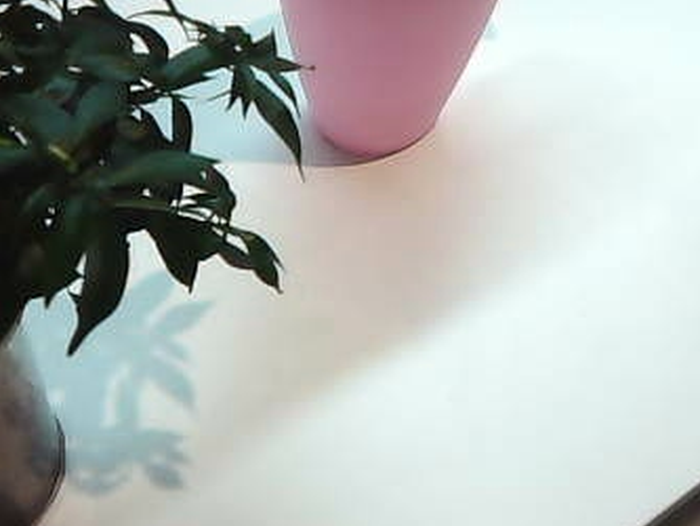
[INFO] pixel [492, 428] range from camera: 49 centimeters.
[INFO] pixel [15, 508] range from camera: 43 centimeters.
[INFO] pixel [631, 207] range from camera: 59 centimeters.
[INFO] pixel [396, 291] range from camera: 54 centimeters.
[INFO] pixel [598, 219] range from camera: 58 centimeters.
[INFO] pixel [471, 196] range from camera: 59 centimeters.
